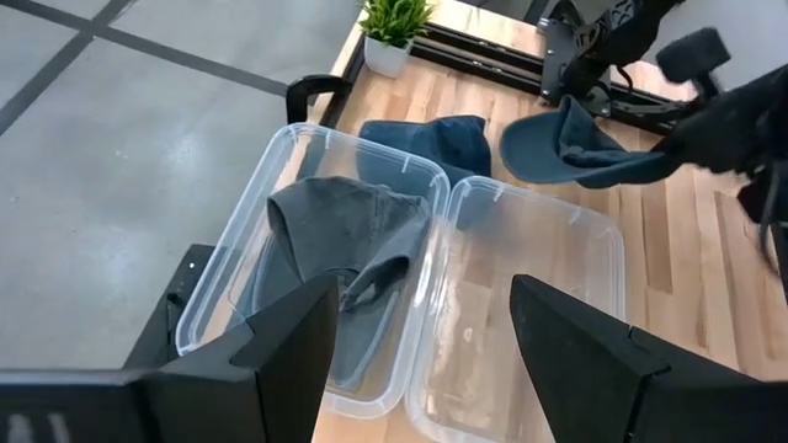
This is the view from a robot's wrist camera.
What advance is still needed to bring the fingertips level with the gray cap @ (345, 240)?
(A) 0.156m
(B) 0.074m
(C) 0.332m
(C)
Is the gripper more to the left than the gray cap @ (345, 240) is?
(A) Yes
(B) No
(B)
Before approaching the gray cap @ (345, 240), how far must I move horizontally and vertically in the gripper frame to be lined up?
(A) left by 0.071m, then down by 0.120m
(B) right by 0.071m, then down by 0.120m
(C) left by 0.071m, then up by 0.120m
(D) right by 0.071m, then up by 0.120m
(A)
